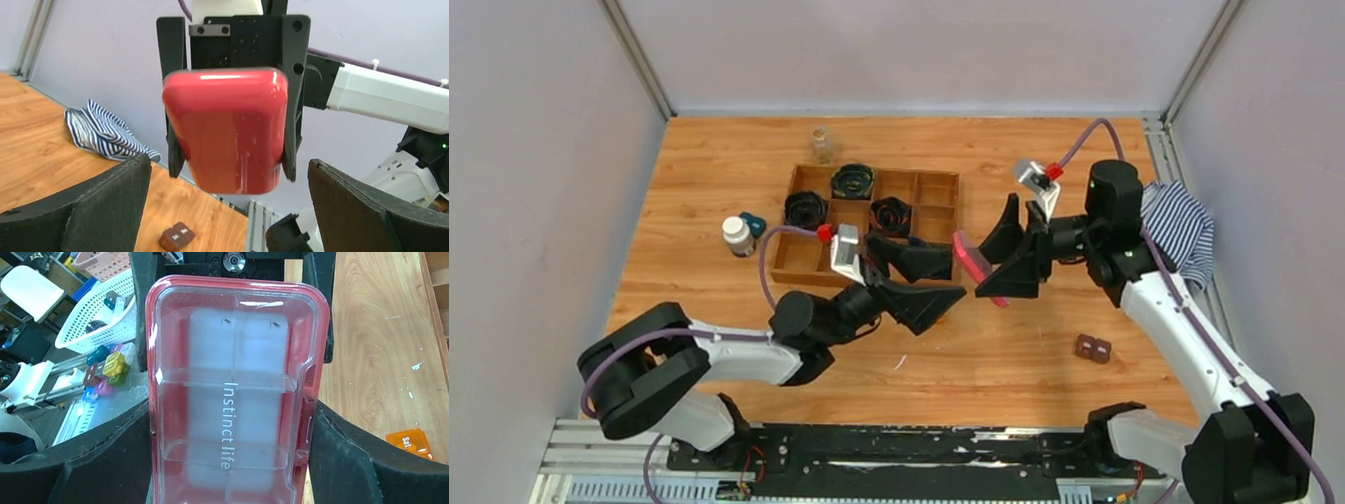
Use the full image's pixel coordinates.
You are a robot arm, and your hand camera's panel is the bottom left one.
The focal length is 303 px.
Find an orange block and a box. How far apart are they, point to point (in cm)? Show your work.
Orange block: at (408, 440), depth ≈ 32.6 cm
Box: at (233, 403), depth ≈ 12.2 cm
Difference in the image plane ≈ 19.5 cm
Depth difference = 32.6 − 12.2 = 20.4 cm
Straight-line distance = √(difference in the image plane² + depth difference²) = √(19.5² + 20.4²) = 28.2 cm
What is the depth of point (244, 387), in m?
0.12
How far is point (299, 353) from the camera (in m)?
0.12
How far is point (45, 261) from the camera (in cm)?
375.6
